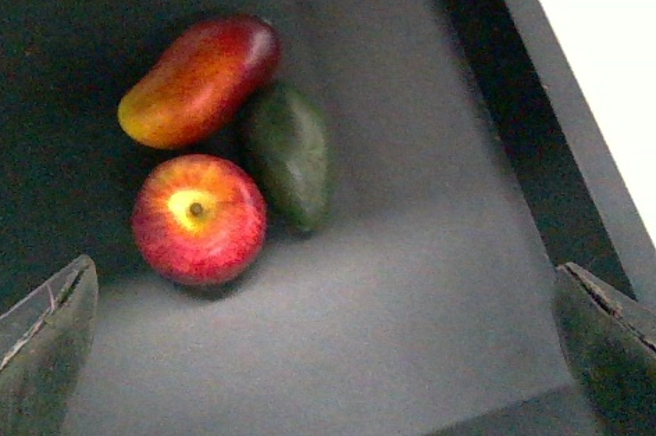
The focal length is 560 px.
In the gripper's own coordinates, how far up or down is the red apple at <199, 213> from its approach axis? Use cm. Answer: 9.9 down
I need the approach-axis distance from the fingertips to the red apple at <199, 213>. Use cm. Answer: 15.8
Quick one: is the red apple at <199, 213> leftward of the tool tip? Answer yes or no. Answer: Yes
